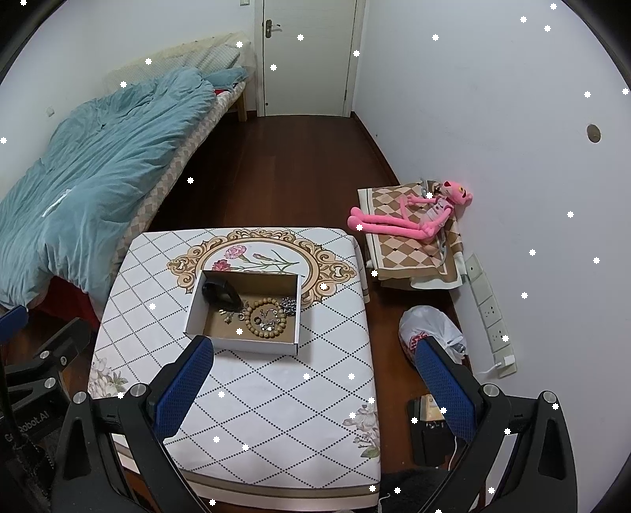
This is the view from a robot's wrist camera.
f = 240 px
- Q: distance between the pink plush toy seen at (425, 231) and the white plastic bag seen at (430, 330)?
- Around 332 mm
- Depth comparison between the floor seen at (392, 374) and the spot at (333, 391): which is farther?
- The floor seen at (392, 374)
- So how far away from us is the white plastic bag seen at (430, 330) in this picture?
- Around 739 mm
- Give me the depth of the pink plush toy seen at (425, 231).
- Around 748 mm
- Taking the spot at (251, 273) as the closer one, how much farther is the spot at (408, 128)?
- Around 710 mm
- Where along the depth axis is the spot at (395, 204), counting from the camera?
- Around 960 mm
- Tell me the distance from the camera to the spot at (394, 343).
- Around 858 mm
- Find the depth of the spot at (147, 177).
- Around 579 mm
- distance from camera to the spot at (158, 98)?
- Around 1042 mm
